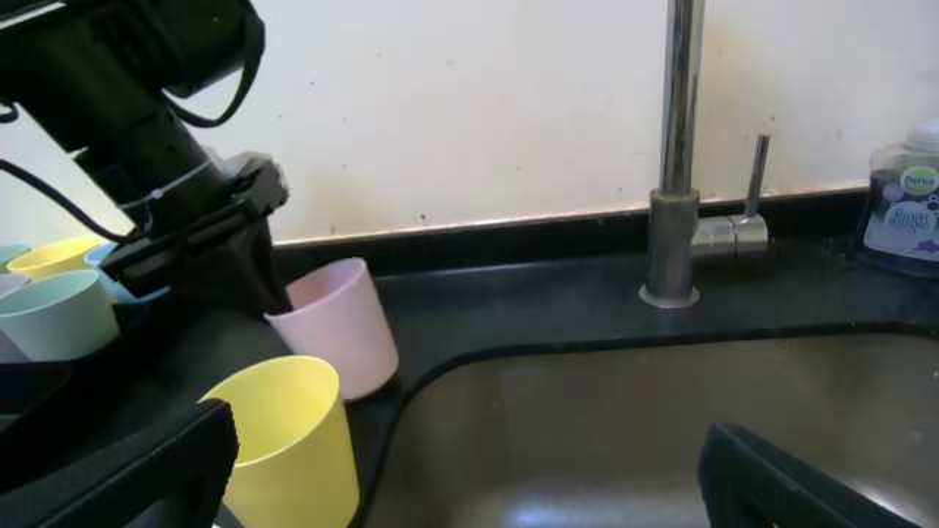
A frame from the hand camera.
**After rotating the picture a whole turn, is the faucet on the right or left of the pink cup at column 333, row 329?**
right

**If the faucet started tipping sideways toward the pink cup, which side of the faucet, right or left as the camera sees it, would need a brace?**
left

